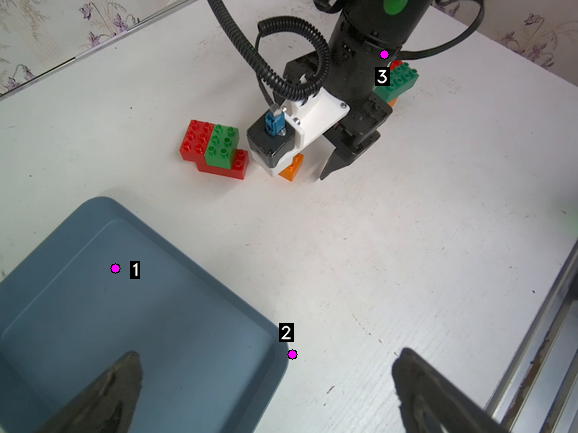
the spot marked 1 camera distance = 0.281 m
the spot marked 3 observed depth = 0.210 m
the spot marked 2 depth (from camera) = 0.269 m
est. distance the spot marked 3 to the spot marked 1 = 0.335 m
